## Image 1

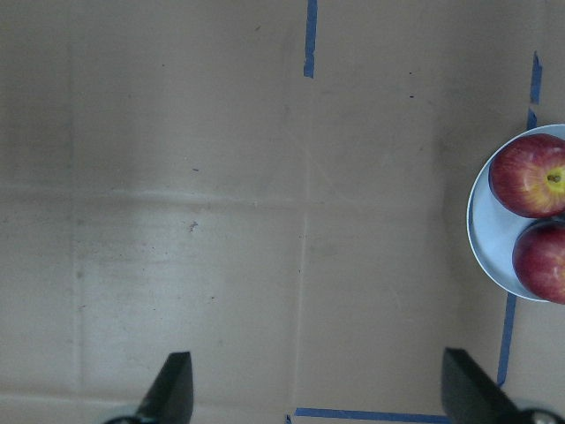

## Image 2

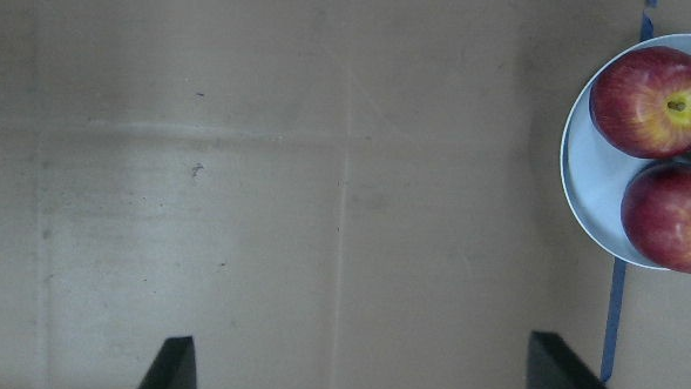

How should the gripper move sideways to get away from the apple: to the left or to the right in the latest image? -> Left
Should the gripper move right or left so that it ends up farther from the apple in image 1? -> Left
